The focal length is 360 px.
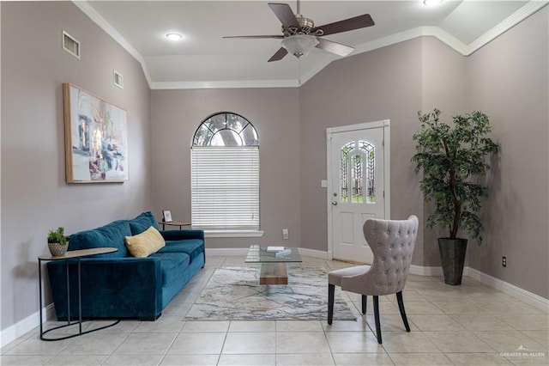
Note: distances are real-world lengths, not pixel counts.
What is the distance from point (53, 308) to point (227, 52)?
4.09 meters

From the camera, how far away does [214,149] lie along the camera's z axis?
20.5 ft

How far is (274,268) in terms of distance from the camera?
4445mm

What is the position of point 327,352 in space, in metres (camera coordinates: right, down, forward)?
(0.39, 1.25, 2.62)

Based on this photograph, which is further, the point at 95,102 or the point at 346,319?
the point at 95,102

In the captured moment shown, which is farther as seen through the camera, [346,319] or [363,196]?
[363,196]

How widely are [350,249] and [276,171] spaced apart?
5.94 ft

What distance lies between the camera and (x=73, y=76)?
371 cm

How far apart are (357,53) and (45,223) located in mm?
4515

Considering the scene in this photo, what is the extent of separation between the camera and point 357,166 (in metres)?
5.39

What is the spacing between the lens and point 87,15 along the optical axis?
3973 mm

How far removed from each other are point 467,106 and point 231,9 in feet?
10.7

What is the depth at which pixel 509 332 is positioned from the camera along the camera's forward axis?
116 inches

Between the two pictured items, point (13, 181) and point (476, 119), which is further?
point (476, 119)

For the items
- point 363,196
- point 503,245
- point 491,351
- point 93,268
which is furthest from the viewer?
point 363,196

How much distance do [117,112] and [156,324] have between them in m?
2.80

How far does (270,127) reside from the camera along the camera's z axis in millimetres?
6195

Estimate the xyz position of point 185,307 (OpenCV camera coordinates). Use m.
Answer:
(-0.91, 1.27, 3.65)

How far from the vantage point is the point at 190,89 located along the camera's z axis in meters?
6.20

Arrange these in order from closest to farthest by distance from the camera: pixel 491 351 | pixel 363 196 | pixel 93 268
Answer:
1. pixel 491 351
2. pixel 93 268
3. pixel 363 196

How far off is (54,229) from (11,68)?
1442mm

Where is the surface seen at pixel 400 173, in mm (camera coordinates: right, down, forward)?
(1717, -135, 4875)

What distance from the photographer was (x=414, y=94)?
4.73 meters
